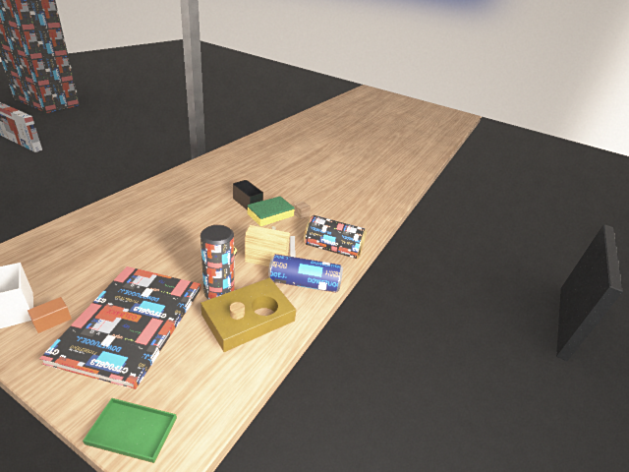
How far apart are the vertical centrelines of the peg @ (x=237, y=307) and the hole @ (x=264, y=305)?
around 48 mm
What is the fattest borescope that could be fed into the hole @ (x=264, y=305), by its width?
around 44 mm
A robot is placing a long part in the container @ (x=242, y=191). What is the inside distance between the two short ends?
around 70 mm
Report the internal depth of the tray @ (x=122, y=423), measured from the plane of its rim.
around 8 mm
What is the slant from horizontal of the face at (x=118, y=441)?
around 0 degrees
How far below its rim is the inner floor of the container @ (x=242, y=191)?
around 38 mm
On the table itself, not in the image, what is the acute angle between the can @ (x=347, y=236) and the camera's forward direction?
around 78 degrees
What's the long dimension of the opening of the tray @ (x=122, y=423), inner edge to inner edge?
around 87 mm
